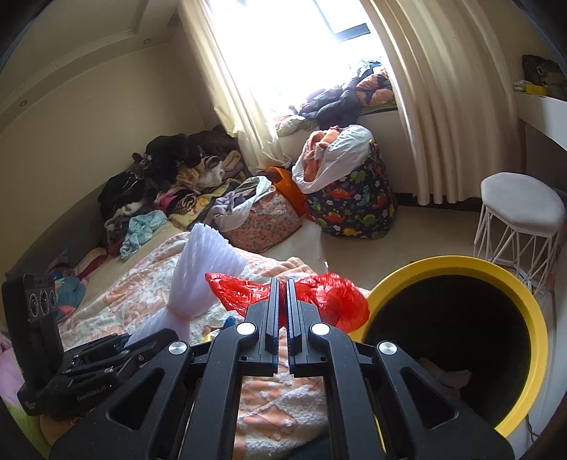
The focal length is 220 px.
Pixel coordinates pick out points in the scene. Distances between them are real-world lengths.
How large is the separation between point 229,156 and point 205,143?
259mm

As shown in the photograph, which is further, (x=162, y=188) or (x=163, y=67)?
(x=163, y=67)

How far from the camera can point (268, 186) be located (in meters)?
1.546

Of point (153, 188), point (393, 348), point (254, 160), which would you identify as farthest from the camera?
point (254, 160)

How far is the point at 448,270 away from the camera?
234 millimetres

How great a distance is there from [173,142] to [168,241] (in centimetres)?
116.5

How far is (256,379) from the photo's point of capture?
236mm

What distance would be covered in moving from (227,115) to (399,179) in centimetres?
159.9

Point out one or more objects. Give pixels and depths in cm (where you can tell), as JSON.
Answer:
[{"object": "foam roll", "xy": [202, 269]}, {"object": "white stool", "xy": [521, 219]}, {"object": "bin", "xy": [525, 294]}, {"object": "crumpled red plastic bag", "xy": [330, 294], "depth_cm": 13.1}]

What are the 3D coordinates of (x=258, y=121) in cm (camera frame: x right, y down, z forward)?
(-18.8, -87.7, 155.8)

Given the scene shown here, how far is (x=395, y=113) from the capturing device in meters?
0.972

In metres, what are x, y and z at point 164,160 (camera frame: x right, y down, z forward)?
(-0.965, -0.594, 1.540)

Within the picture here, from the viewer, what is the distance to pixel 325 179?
1046 mm

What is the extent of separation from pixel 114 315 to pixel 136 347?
0.598 m

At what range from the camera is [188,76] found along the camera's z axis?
2.047 metres

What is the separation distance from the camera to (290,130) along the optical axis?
159.7 centimetres

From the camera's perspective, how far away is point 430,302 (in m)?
0.253

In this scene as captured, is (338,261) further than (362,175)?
Yes
